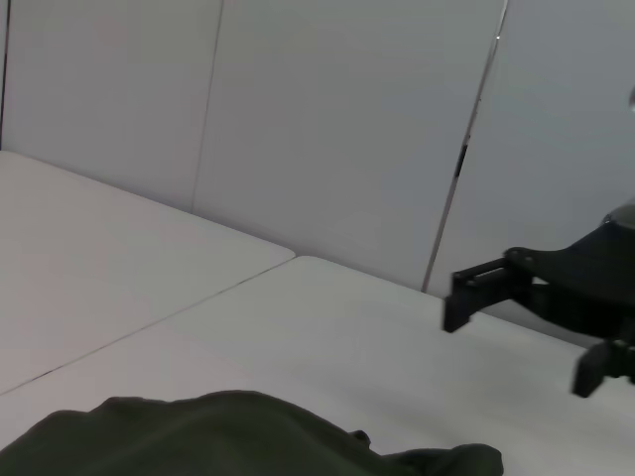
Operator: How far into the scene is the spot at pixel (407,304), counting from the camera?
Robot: It's 76.8 cm away.
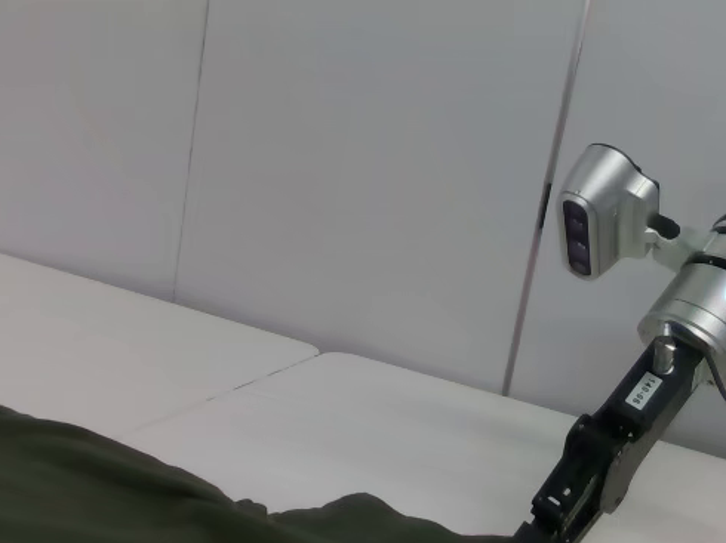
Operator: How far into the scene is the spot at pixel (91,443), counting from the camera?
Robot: It's 58.0 cm away.
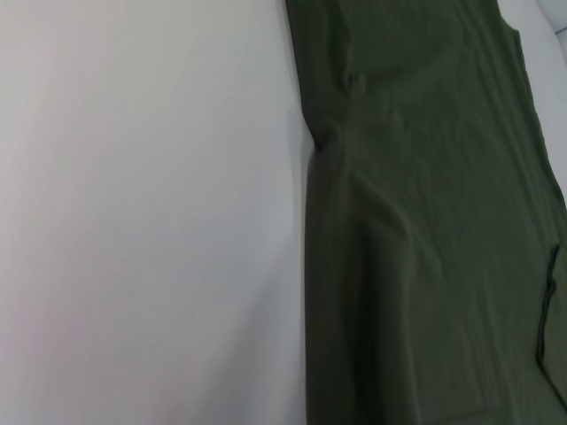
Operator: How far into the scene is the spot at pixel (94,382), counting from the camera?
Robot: It's 15.1 cm away.
